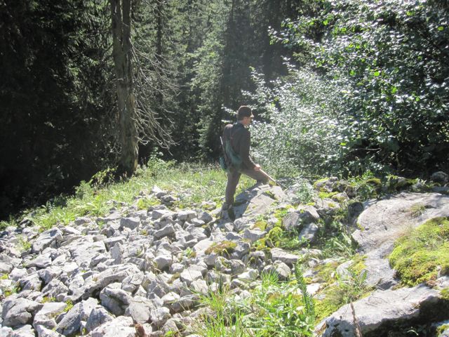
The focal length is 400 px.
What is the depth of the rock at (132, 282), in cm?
483.6
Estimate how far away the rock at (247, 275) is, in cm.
456.6
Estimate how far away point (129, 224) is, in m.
7.629
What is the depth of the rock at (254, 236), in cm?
558.8
